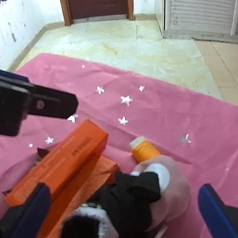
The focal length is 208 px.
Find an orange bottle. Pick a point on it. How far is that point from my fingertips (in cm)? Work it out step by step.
Where the fingertips would meet: pixel (126, 190), depth ≈ 12.9 cm
Orange bottle: pixel (146, 150), depth ≈ 17.0 cm
Ahead = object depth − fingertip depth = 17.0 − 12.9 = 4.1 cm
Right of the fingertips ≈ 1.7 cm
Down from the fingertips ≈ -2.2 cm
Distance = √(ahead² + right² + down²) = √(4.1² + 1.7² + (-2.2)²) = 5.0 cm
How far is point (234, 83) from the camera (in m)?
1.422
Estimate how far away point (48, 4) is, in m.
2.169
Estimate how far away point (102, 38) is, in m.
2.019
